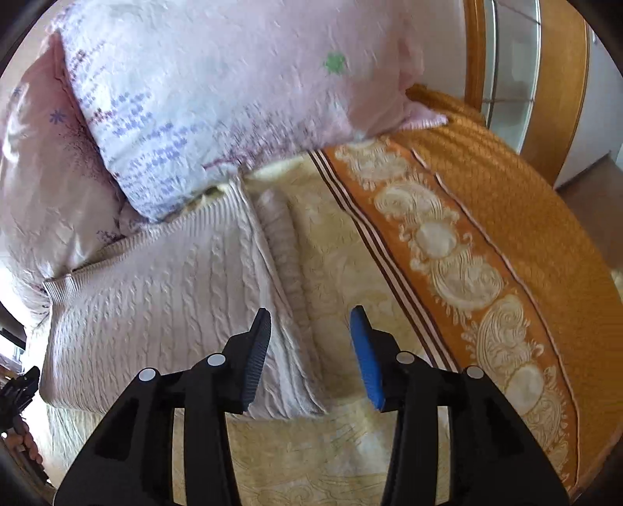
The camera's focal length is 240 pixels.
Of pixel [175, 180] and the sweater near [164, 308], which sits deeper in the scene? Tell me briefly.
As for pixel [175, 180] and the sweater near [164, 308], the farther away is pixel [175, 180].
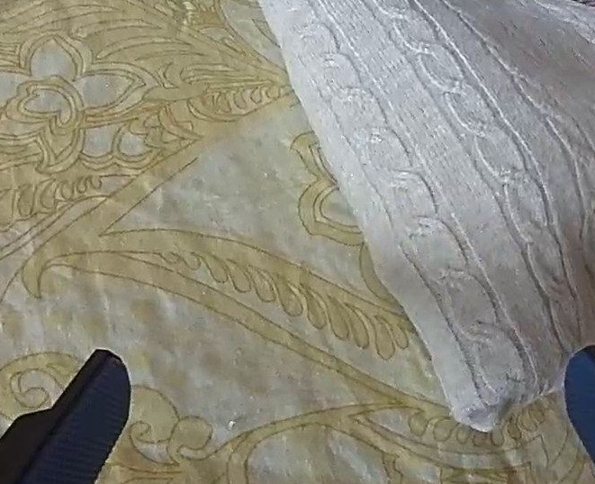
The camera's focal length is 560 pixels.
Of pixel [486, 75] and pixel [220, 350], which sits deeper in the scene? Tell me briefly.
As for pixel [486, 75] and pixel [220, 350], the farther away is pixel [486, 75].
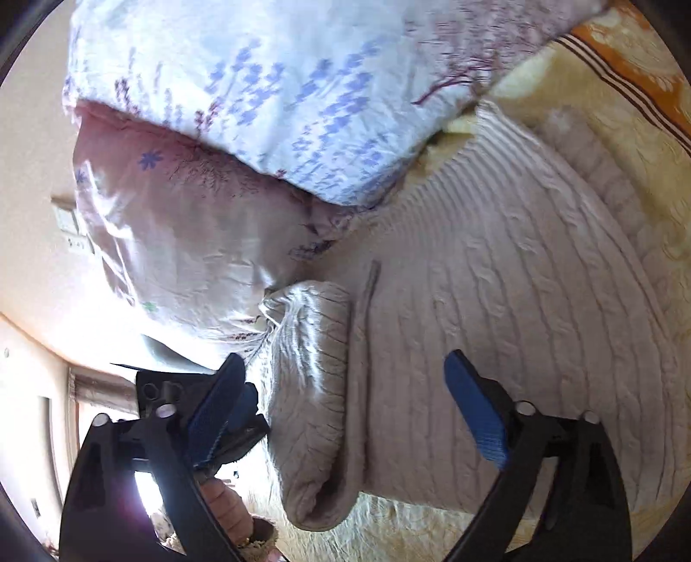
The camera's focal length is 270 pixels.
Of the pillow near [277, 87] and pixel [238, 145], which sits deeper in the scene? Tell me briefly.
As for the pillow near [277, 87] and pixel [238, 145], the farther away is pixel [238, 145].
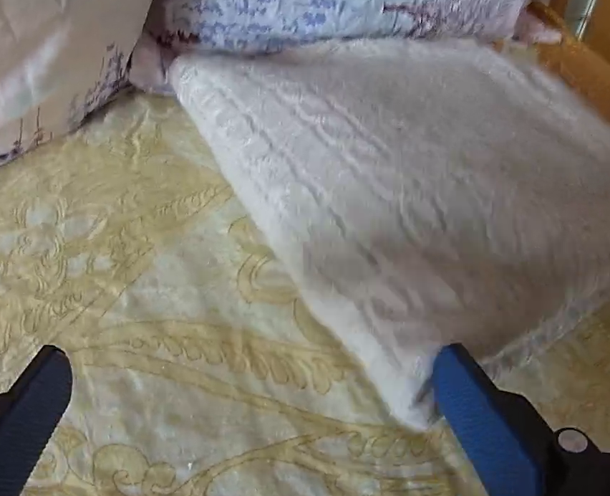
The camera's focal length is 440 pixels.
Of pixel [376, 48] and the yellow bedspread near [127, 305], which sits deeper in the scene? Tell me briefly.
As for pixel [376, 48] and the yellow bedspread near [127, 305], the farther away is pixel [376, 48].
